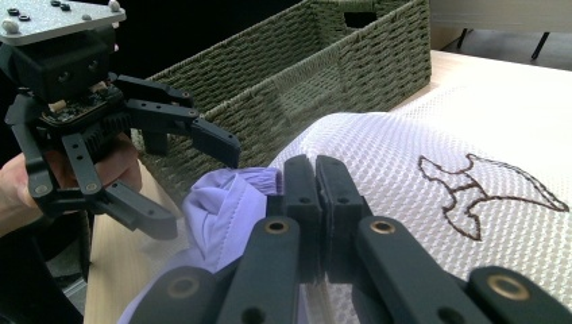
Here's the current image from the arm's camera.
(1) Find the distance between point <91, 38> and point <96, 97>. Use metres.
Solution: Straight line: 0.038 metres.
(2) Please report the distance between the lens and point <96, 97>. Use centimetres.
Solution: 18.7 centimetres from the camera.
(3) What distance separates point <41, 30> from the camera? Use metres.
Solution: 0.139 metres or so.
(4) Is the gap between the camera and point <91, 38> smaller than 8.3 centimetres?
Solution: No.
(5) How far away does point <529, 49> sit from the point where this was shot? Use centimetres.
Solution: Depth: 155.0 centimetres.
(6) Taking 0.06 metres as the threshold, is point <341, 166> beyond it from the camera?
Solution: Yes.
